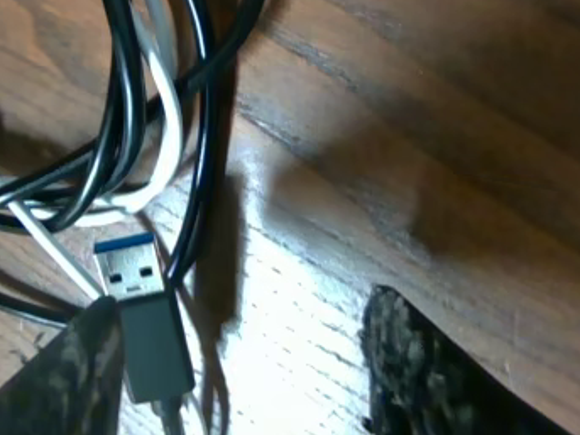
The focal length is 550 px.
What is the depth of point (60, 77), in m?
0.136
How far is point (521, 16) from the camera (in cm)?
9.5
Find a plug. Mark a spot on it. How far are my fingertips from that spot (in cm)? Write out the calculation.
Where the fingertips would meet: at (230, 353), depth ≈ 9.5 cm
Plug: at (159, 379), depth ≈ 11.3 cm
Forward = object depth - fingertip depth = 11.3 - 9.5 = 1.8 cm
Right of the fingertips ≈ -1.5 cm
Down from the fingertips ≈ 1.2 cm
Distance = √(forward² + right² + down²) = √(1.8² + (-1.5)² + 1.2²) = 2.6 cm
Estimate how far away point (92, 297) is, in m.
0.138
